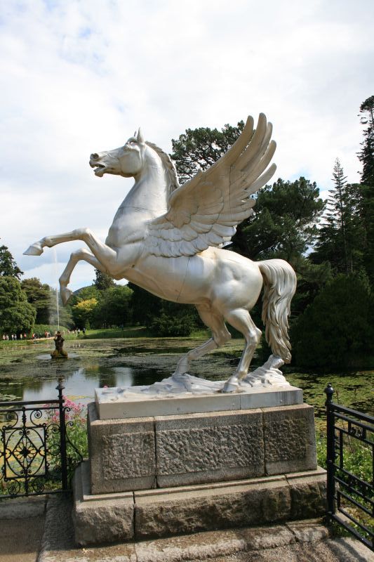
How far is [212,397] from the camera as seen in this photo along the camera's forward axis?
312cm

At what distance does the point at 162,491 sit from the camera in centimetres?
288

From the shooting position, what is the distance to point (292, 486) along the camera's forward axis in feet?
9.84

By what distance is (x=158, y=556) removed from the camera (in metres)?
2.62

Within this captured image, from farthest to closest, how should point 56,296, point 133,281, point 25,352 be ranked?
1. point 56,296
2. point 25,352
3. point 133,281

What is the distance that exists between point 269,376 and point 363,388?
663 cm

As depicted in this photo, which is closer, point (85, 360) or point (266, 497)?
point (266, 497)

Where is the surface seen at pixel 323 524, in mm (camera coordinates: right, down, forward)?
(931, 1662, 2959)

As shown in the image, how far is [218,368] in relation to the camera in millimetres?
12750

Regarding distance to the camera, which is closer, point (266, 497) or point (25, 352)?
point (266, 497)

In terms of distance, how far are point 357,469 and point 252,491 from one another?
59.7 inches

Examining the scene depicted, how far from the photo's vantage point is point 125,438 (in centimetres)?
289

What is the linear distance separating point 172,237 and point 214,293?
54 cm

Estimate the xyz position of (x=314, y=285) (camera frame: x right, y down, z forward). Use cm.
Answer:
(541, 19, 1842)

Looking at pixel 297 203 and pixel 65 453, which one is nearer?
pixel 65 453

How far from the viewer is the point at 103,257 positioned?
3.27 m

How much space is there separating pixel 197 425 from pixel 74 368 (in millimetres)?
11763

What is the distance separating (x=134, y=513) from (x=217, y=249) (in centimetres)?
202

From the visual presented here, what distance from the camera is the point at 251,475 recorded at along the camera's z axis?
306cm

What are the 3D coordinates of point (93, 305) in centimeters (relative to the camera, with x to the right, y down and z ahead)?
(-955, 248, 4428)

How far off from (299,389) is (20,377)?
10913 mm

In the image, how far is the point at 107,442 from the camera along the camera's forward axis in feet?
9.42

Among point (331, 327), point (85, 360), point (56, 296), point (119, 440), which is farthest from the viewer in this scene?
point (56, 296)
